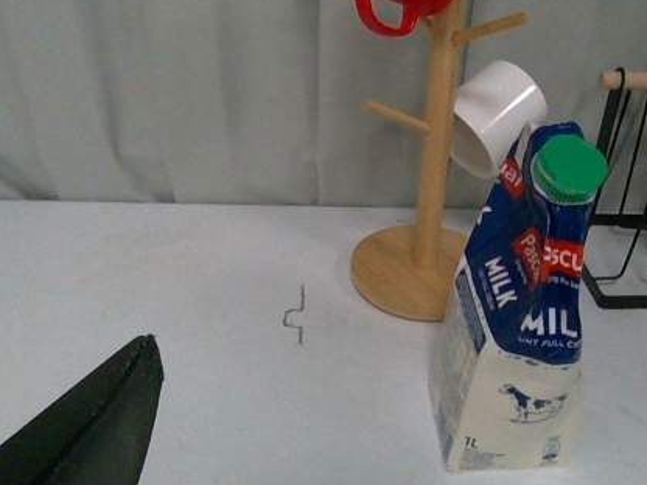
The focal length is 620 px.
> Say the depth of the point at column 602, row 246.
22.5 in
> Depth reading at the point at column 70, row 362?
18.1 in
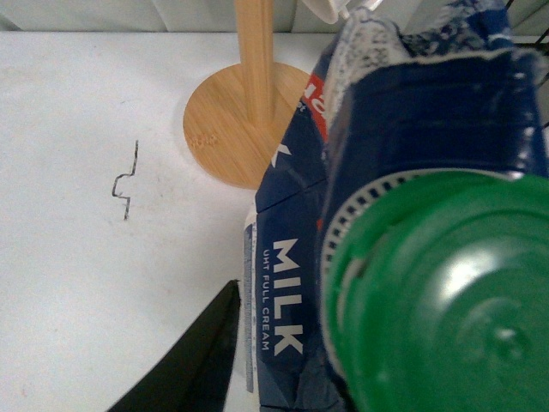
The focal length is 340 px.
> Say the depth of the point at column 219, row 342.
3.2 in
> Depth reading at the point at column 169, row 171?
10.8 in
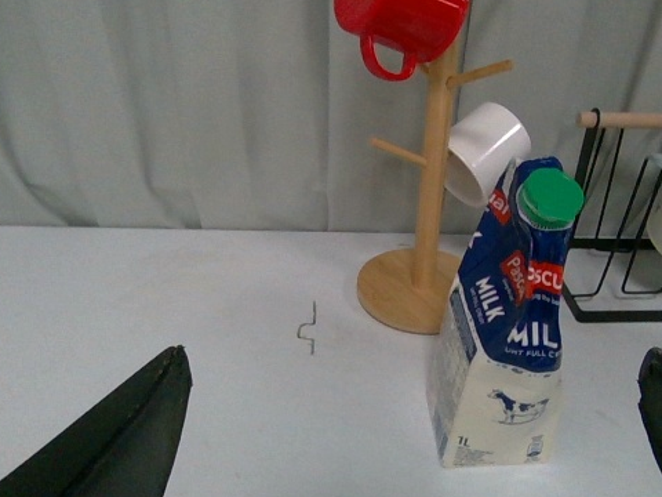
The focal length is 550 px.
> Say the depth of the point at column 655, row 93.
19.8 in
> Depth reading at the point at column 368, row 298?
20.1 in
